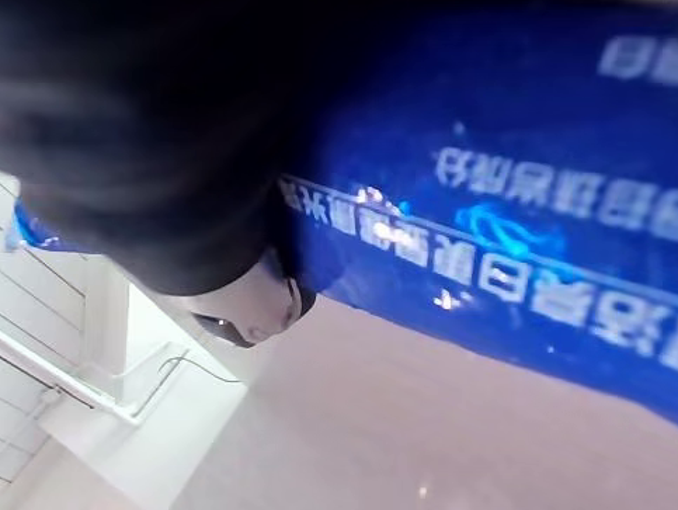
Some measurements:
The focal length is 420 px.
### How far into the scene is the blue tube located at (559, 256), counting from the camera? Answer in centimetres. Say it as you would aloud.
five centimetres

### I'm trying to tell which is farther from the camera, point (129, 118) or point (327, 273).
point (327, 273)

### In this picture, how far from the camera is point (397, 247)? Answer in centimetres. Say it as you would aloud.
seven centimetres

